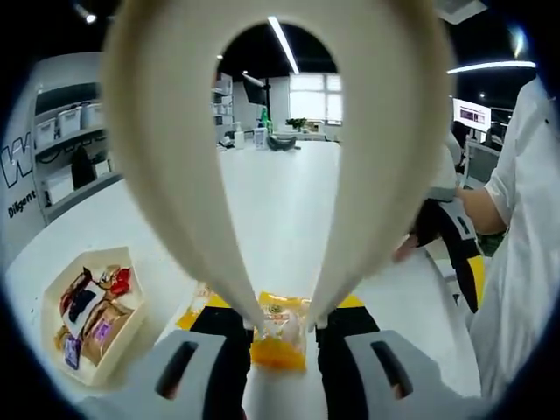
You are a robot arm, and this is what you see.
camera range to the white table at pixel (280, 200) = 381 mm.
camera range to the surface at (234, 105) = 3838 mm.
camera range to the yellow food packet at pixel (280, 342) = 108 mm.
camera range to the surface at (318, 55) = 3198 mm.
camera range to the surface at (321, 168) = 627 mm.
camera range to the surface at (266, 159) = 793 mm.
